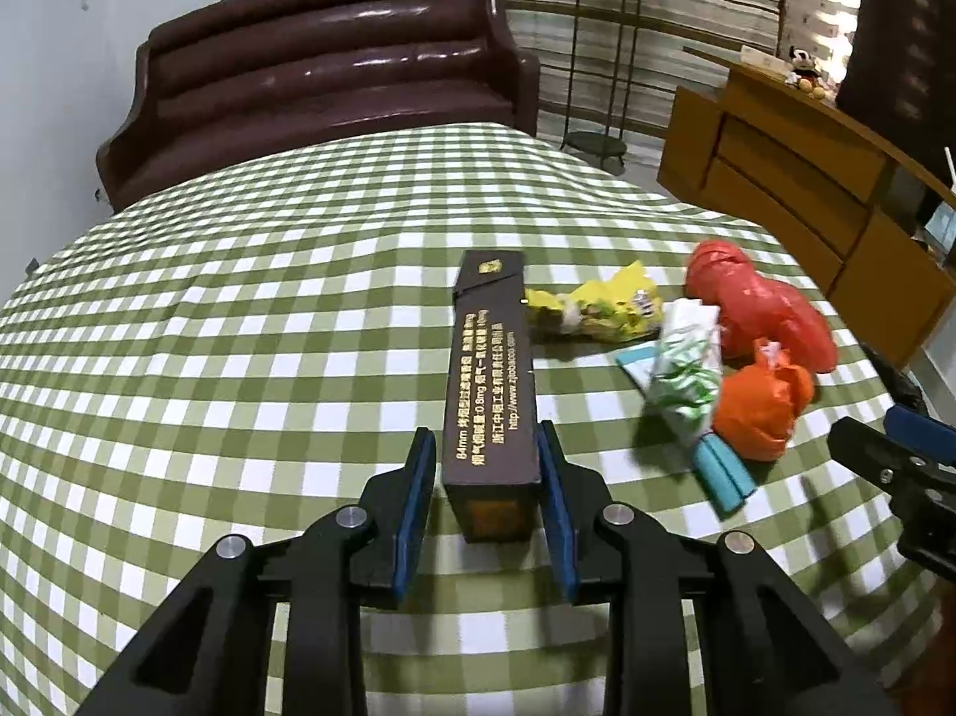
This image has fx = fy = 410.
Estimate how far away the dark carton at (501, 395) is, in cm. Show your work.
True size: about 2.3 cm
Endpoints: (446, 395), (535, 395)
Size in pixels = 535 - 446 = 89 px
Distance from the camera = focal length * true size / size in pixels = 410 * 2.3 / 89 = 10.6 cm
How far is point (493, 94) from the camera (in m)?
1.479
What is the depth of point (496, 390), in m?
0.105
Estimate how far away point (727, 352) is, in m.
0.178
